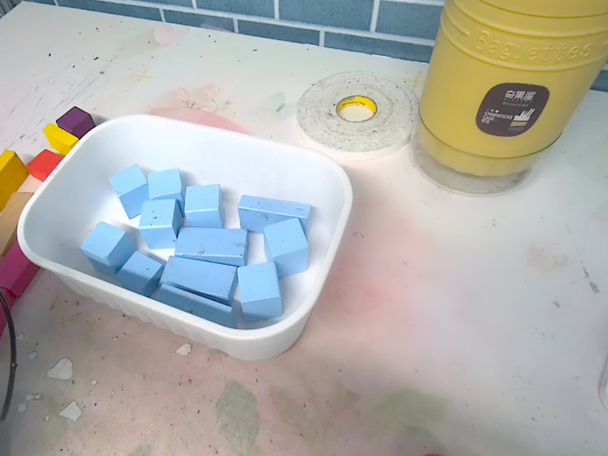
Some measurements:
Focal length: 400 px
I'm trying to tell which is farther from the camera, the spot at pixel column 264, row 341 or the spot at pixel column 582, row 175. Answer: the spot at pixel column 582, row 175
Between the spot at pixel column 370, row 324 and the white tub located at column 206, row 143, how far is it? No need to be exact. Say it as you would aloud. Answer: twenty centimetres
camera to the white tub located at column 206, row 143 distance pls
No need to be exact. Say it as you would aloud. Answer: thirty-seven centimetres
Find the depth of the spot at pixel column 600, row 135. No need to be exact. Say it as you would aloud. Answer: forty-six centimetres
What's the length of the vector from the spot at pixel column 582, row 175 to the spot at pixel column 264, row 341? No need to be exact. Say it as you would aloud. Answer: thirty-four centimetres
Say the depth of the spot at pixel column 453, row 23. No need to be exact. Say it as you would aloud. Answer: thirty-three centimetres
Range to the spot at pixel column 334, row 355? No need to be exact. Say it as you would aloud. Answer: thirty-one centimetres
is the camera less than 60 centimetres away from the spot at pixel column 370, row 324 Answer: yes
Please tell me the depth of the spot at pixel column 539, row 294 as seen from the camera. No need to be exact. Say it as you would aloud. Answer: thirty-five centimetres
